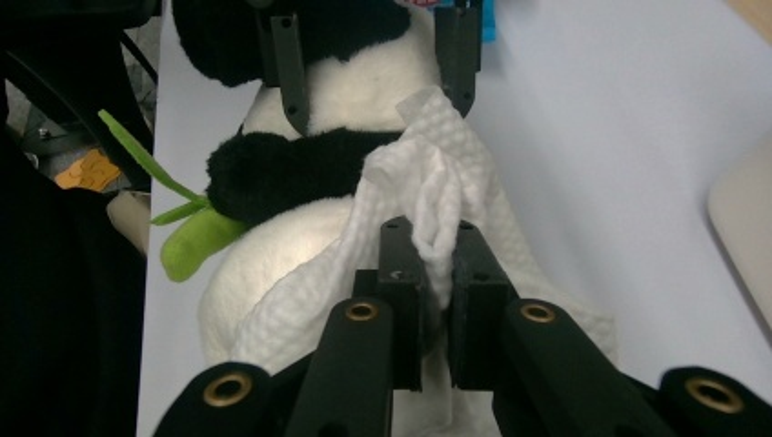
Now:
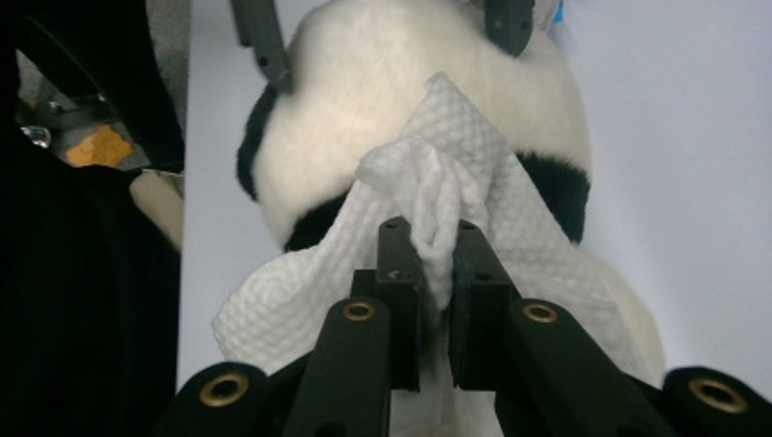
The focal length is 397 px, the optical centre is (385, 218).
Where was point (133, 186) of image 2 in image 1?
[110, 206]
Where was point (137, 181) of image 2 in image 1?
[114, 201]
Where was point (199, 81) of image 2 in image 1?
[165, 105]
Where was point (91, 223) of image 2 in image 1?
[66, 240]
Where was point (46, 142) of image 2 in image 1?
[36, 167]
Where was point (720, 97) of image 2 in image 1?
[639, 102]
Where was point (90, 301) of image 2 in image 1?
[63, 313]
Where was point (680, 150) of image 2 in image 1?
[603, 151]
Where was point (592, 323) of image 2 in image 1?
hidden
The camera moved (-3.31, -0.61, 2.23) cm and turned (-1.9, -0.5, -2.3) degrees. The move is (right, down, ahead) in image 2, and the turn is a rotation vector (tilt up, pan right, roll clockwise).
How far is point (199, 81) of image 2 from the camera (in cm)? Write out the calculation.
Match in image 1: (165, 105)
Lens distortion: small
With the camera's turn undone = (165, 105) rotated by (1.9, 0.5, 2.3) degrees = (172, 82)
Shift in x = 172 - 199 = -27 px
Pixels from centre = 172 - 385 = -213 px
Depth = (focal length × move right - pixels from centre × move ahead) / shift = (397 × (-3.31) - (-213) × 2.23) / (-27) = (-1314.07 - (-474.99)) / (-27) = -839.08 / (-27) = 31.1 cm
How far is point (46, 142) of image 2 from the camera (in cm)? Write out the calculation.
Match in image 1: (36, 167)
Lens distortion: small
With the camera's turn undone = (36, 167) rotated by (1.9, 0.5, 2.3) degrees = (43, 140)
Shift in x = 43 - 46 = -3 px, too small to triangulate
Depth ≈ 111.5 cm
